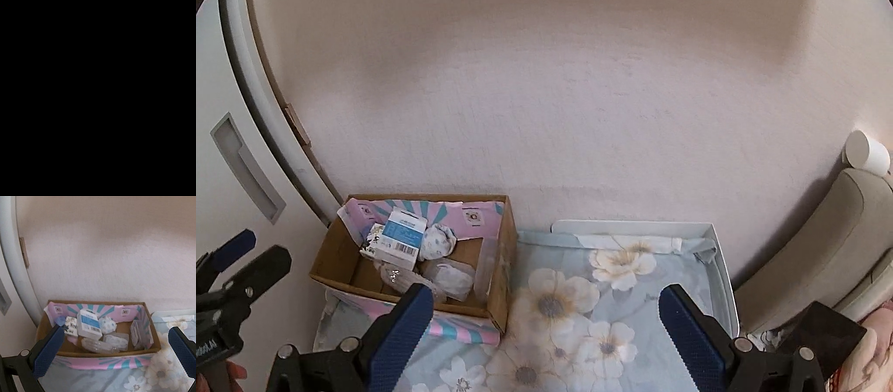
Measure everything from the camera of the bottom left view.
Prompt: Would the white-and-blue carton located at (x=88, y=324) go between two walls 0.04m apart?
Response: no

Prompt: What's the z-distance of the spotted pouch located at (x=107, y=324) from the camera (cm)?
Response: approx. 38.7cm

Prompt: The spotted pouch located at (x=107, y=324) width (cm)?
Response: approx. 5.2cm

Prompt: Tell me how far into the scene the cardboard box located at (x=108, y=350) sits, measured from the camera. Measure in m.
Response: approx. 0.349m

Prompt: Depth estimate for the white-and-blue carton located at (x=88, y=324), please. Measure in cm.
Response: approx. 35.6cm

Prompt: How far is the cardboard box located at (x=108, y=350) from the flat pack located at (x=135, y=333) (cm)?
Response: approx. 10.4cm

